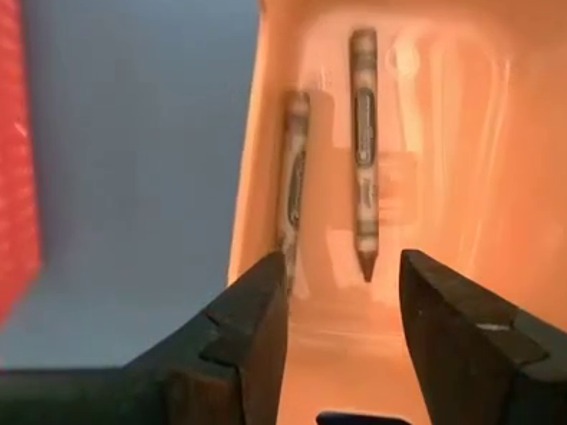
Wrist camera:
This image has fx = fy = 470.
Question: Needed: the hand-frame displacement taking the fingertips to the orange tray at <523, 36>. (Unit: inches)
Answer: Right: 2.6 inches, up: 2.1 inches, forward: 2.8 inches

